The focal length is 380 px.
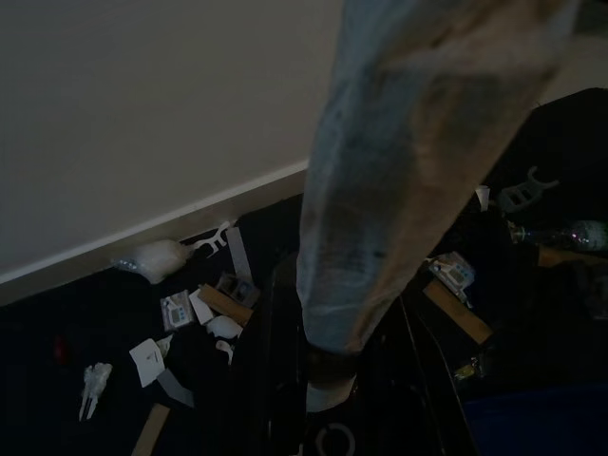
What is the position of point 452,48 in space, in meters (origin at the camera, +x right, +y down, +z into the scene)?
(0.017, -0.020, 0.041)

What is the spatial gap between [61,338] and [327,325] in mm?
799

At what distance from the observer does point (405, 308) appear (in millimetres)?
75

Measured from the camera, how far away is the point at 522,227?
591 mm

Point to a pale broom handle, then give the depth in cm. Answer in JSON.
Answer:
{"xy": [399, 161], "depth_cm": 4.9}

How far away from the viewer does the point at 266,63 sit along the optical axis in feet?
1.56

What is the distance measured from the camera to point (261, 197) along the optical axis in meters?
0.69

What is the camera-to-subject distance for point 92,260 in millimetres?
704

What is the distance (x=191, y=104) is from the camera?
49.5 cm

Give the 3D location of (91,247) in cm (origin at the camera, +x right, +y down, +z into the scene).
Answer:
(-38.0, 3.2, 67.9)

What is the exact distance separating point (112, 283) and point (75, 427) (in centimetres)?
24.9

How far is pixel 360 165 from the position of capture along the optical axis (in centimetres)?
5.1

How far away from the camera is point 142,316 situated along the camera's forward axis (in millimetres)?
687

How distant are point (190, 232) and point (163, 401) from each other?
0.30 metres

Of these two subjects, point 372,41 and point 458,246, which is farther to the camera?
point 458,246

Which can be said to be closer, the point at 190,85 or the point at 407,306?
the point at 407,306

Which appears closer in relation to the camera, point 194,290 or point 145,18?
point 145,18

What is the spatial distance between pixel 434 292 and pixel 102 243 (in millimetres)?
581
